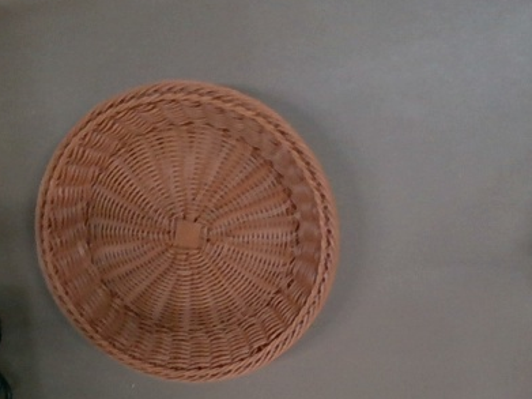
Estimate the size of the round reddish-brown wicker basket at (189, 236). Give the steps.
True size ~ 29.1 cm
Edges: (79, 123), (296, 339)
Size in the image = sqrt((296 - 79)**2 + (339 - 123)**2) = 306 px
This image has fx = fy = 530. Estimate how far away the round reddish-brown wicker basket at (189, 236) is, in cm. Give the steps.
Depth = focal length * true size / size in the image = 530 * 29.1 / 306 = 50.4 cm
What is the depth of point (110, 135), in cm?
50.3
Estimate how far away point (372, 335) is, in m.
0.577
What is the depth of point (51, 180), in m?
0.500
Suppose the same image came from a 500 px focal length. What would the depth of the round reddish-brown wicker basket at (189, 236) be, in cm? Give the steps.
Depth = focal length * true size / size in the image = 500 * 29.1 / 306 = 47.5 cm
